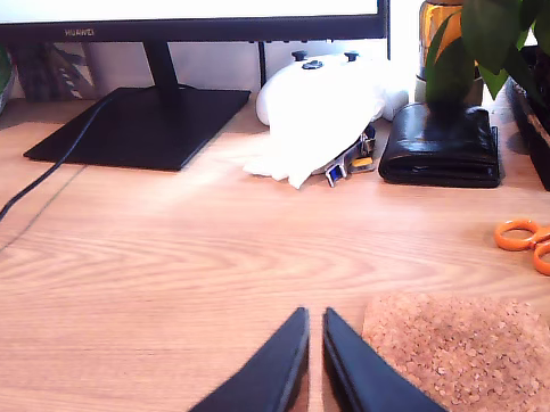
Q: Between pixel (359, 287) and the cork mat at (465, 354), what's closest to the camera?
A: The cork mat at (465, 354).
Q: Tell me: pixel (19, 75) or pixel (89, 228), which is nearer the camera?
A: Pixel (89, 228).
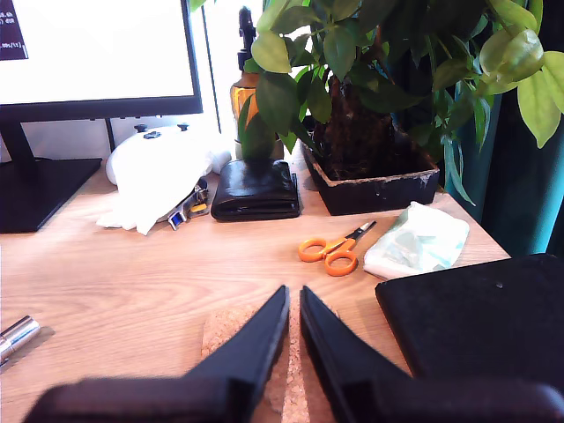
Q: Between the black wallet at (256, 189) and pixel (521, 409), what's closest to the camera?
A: Pixel (521, 409).
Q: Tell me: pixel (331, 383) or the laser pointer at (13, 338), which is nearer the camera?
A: Pixel (331, 383).
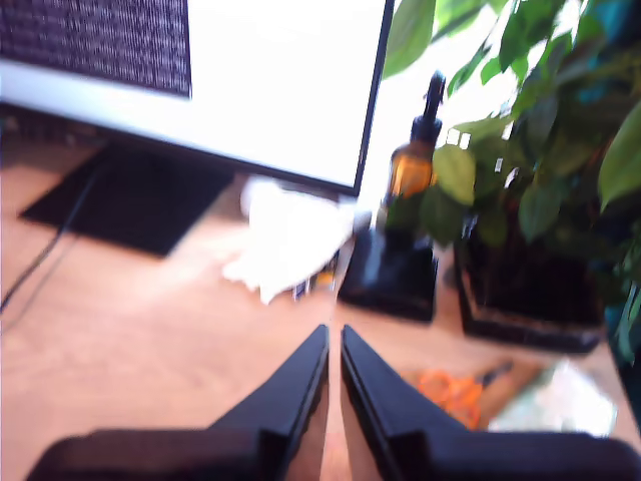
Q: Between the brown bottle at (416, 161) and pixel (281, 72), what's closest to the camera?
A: Pixel (281, 72).
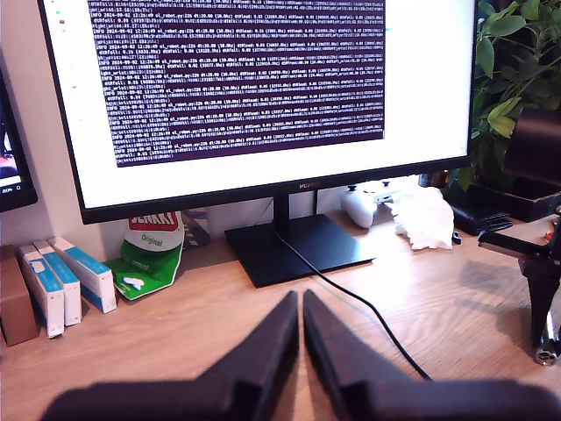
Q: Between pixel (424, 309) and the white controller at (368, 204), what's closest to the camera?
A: Pixel (424, 309).
